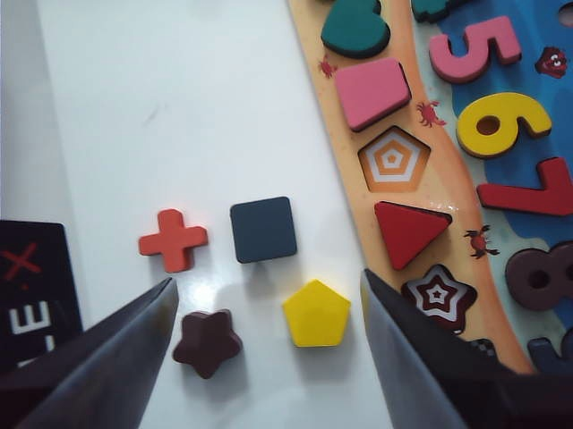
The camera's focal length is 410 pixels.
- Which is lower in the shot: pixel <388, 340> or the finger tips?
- In the shot, pixel <388, 340> appears lower than the finger tips.
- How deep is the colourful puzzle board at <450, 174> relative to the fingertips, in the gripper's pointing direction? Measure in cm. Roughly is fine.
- Estimated 8 cm.
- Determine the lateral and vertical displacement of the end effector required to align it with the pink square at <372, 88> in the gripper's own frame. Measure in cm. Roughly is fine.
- It's 5 cm right and 5 cm up in the gripper's frame.
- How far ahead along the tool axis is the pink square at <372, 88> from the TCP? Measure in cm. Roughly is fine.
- Approx. 10 cm.
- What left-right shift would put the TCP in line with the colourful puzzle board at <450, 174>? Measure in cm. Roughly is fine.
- 9 cm right or so.
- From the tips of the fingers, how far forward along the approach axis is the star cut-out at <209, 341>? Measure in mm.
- Estimated 47 mm.
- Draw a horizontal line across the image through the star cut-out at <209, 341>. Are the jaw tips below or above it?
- The jaw tips appear above the star cut-out at <209, 341> in the image.
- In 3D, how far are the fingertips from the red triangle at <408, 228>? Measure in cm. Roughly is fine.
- Approximately 9 cm.
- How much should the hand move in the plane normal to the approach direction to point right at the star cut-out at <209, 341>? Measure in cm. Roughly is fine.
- Go 3 cm left and 7 cm down.
